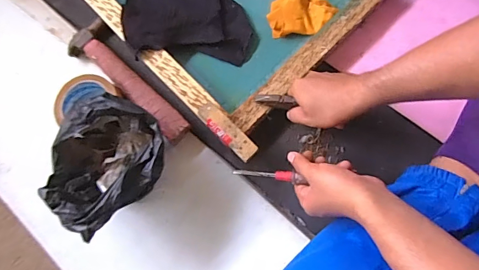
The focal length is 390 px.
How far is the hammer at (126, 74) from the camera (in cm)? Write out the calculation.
Edges: (79, 30), (175, 142)
Actual size across the line of sight: about 24.5 cm
Apparent size = sqrt((175 - 79)^2 + (142 - 30)^2) = 148 px
Depth = focal length * actual size / apparent size = 390 * 24.5 / 148 = 64.6 cm
